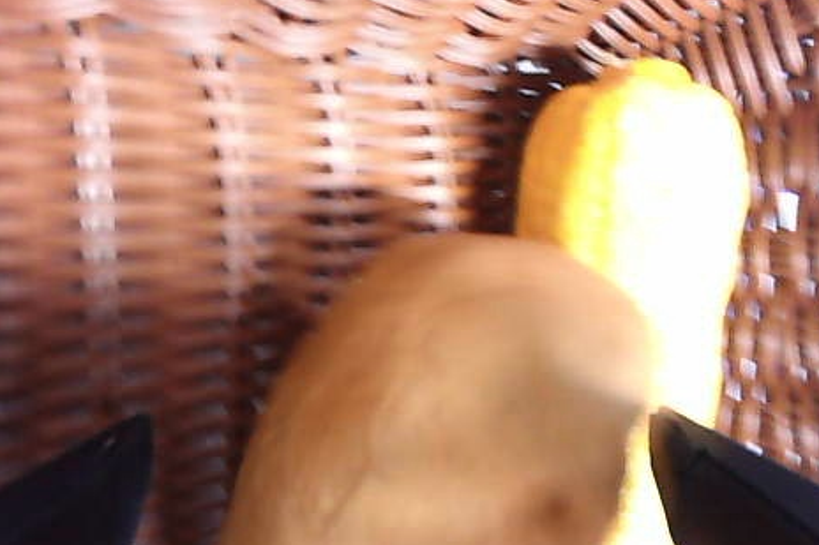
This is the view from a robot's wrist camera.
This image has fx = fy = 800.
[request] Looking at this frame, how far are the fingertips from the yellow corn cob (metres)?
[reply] Roughly 0.080 meters.
